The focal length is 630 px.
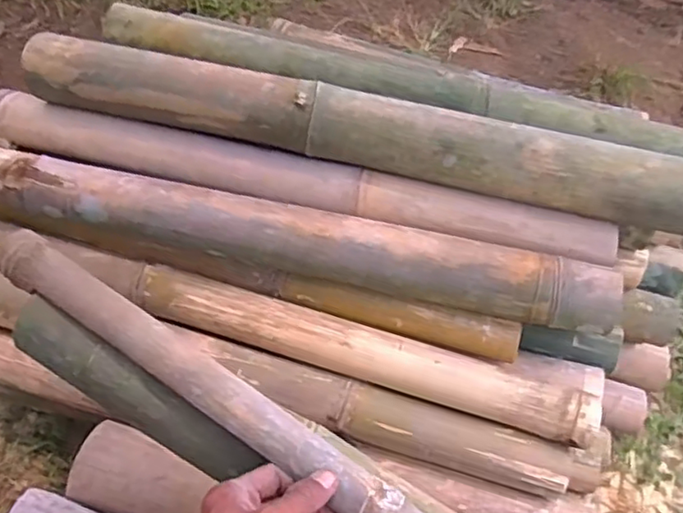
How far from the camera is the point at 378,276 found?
62.4 cm

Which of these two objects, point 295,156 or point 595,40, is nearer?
point 295,156

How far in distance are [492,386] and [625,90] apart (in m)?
0.843

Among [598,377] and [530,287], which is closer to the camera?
[530,287]

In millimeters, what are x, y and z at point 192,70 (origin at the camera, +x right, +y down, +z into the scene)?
(-150, -188, 643)

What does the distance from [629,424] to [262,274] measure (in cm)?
46.8

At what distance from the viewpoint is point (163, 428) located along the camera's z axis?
1.584ft

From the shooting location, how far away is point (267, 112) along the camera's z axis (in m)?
0.636

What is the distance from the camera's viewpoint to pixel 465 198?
641 mm

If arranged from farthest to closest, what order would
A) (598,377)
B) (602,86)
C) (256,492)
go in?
(602,86), (598,377), (256,492)

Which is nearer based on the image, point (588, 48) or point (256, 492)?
point (256, 492)

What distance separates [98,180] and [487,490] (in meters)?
0.498

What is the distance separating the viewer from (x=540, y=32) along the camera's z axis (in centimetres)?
129.9

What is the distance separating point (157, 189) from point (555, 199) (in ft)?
1.291

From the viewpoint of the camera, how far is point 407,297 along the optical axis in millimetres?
632

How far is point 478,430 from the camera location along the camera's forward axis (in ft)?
1.996

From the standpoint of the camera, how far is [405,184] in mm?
645

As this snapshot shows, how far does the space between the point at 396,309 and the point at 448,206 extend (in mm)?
117

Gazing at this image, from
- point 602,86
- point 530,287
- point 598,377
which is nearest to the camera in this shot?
point 530,287

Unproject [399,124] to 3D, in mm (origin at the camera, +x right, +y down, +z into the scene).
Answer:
(57, -129, 617)

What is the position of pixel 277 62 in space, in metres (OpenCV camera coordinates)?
(-0.074, -0.224, 0.732)

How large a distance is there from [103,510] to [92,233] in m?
0.283

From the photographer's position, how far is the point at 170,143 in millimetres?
692
